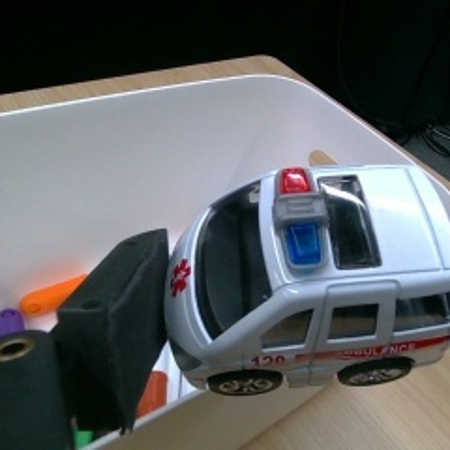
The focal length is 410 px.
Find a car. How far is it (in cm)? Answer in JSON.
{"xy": [315, 265], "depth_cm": 7.4}
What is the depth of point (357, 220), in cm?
8.1
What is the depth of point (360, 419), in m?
0.278
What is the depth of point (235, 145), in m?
0.313
